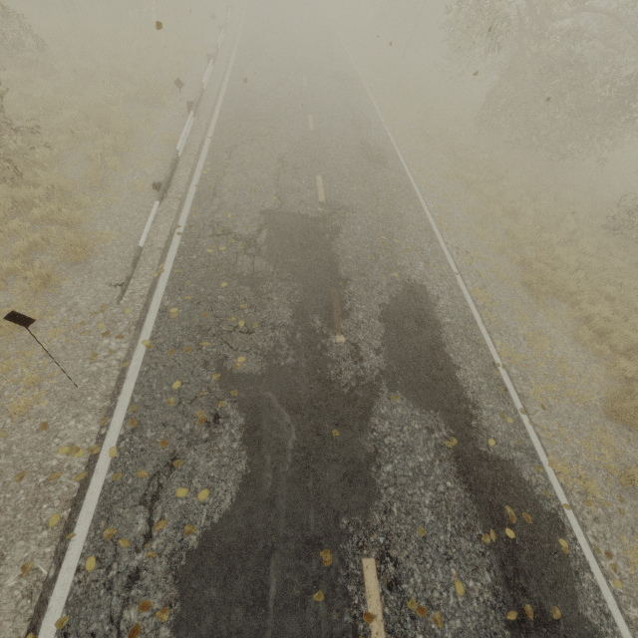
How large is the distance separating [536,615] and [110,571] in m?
5.51

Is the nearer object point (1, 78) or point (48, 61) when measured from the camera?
point (1, 78)

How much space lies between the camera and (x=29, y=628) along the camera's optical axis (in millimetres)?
3463

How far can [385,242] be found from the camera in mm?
8812

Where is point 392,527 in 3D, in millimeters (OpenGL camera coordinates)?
(1043, -2974, -4543)

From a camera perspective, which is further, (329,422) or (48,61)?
(48,61)

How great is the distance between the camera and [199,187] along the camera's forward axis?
350 inches

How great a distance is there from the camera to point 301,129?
1236 cm

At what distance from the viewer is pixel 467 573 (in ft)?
14.4

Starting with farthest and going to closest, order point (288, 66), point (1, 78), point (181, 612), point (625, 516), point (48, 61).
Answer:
1. point (288, 66)
2. point (48, 61)
3. point (1, 78)
4. point (625, 516)
5. point (181, 612)

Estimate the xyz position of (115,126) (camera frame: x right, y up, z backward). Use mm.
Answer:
(-6211, 5877, -9719)

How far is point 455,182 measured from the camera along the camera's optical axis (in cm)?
1275

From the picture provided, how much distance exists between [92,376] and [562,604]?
7812mm

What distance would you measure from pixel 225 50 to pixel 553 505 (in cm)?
2330

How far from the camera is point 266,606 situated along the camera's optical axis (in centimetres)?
379

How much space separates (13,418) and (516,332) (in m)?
10.1

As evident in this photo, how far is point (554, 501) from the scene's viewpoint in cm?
536

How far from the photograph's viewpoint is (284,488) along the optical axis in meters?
4.59

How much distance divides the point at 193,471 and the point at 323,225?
259 inches

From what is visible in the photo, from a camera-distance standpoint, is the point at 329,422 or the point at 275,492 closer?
the point at 275,492

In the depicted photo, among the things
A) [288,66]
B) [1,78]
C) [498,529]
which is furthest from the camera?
[288,66]

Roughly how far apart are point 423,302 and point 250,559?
6032 mm

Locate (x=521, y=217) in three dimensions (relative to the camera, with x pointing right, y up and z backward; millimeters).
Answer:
(7547, 3764, -11867)
